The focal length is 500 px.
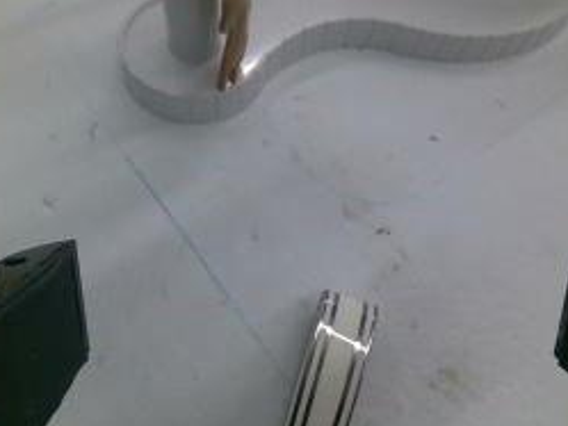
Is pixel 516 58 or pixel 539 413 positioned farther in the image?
pixel 516 58

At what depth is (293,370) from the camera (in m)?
0.158

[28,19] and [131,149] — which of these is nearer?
[131,149]

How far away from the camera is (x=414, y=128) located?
205 mm

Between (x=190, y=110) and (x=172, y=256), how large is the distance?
0.190ft

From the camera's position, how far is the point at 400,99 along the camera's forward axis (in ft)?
0.693

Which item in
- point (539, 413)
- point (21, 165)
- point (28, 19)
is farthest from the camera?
point (28, 19)

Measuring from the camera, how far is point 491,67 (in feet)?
0.737

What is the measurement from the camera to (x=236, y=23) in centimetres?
15.3

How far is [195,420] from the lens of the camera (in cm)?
14.8

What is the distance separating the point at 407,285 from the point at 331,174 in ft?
0.166

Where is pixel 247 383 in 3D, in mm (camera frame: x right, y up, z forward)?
(-12, -54, 154)

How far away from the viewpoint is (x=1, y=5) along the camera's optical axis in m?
0.213

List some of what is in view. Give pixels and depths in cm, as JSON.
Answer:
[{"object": "stand", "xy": [325, 42], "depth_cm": 21.4}, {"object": "grey post", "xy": [188, 5], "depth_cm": 17.4}]

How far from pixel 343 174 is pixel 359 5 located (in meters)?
0.077

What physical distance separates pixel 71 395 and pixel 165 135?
9.9 cm

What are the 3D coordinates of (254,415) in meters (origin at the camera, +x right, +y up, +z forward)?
(-0.009, -0.063, 0.150)

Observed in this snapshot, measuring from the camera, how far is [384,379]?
15.9cm
